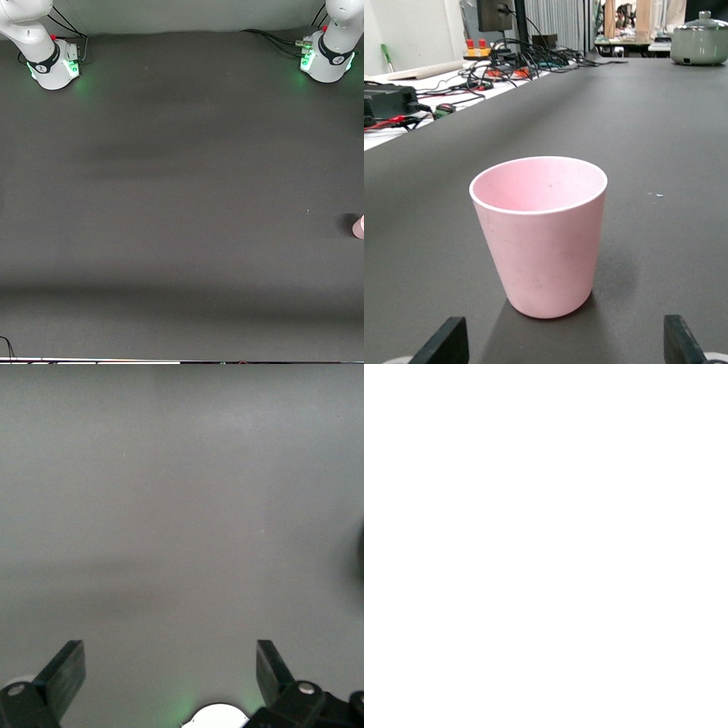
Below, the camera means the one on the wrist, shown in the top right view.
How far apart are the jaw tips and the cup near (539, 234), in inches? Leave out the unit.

2.1

